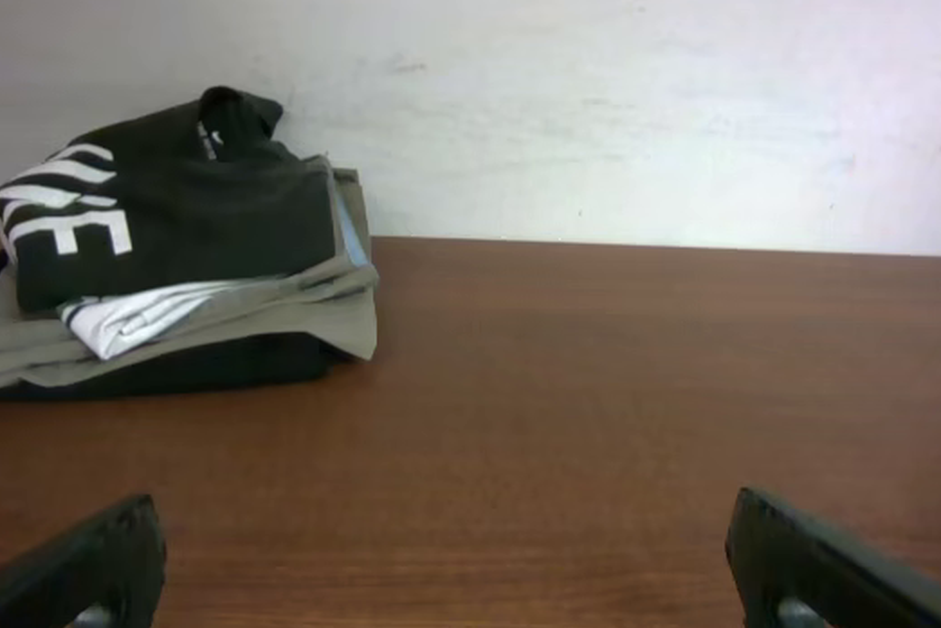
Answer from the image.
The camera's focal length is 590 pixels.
the fabric at <173, 203> along-axis distance ahead of gripper (centimeters) = 34.3
the fabric at <173, 203> left-right offset from the gripper axis (centimeters; positive means right) = -20.1
